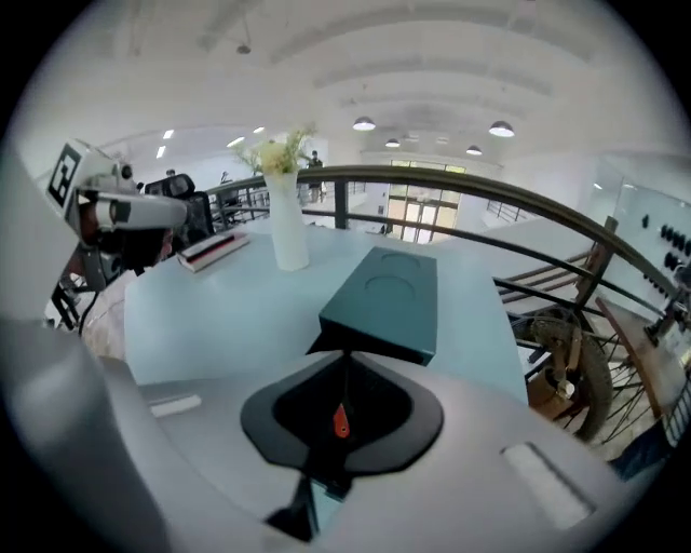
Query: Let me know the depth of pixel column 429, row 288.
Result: Roughly 252 mm
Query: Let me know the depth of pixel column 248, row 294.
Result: Roughly 349 mm
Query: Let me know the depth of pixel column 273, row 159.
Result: Roughly 272 mm
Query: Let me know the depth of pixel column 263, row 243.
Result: Roughly 602 mm
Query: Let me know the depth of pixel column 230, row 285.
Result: Roughly 375 mm
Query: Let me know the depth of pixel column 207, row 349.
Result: Roughly 221 mm
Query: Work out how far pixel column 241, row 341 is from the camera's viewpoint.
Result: Roughly 244 mm
